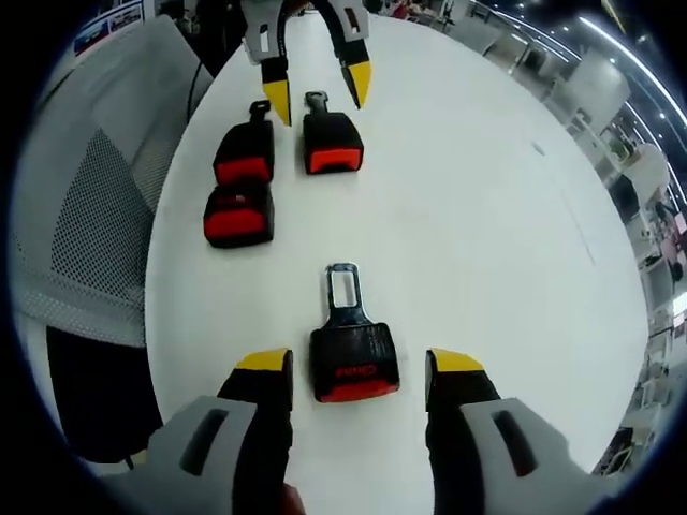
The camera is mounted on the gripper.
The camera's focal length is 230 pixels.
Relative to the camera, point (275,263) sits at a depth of 6.5 inches.
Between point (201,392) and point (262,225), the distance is 5.1 inches.
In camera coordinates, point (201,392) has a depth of 4.5 inches.
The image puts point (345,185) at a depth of 8.0 inches.
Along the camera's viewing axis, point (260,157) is 6.1 inches out.
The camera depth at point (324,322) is 6.0 inches.
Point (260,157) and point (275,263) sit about 3.3 inches from each other.
